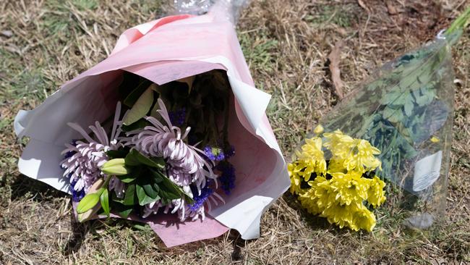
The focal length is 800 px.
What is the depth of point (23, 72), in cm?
153.8
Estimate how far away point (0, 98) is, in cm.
149.9
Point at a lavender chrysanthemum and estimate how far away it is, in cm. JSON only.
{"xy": [172, 150], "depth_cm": 124.9}
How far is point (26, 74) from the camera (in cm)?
153.5
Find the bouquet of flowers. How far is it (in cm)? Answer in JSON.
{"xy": [398, 132], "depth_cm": 133.2}
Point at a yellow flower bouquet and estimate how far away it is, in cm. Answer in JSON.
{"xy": [338, 179], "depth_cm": 129.3}
